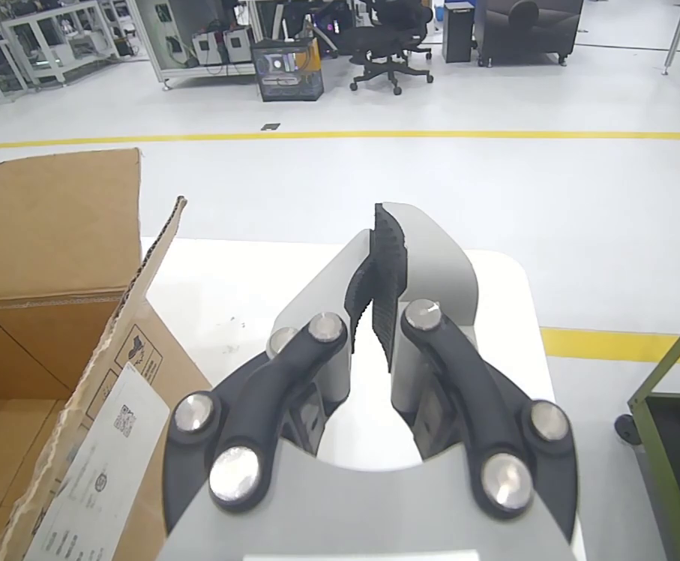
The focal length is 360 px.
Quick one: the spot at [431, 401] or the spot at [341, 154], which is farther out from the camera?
spot at [341, 154]
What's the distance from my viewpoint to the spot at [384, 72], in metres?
2.84
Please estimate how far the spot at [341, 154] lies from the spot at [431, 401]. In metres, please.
2.05
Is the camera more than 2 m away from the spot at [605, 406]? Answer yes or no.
No.
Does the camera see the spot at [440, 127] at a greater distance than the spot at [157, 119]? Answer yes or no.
No.
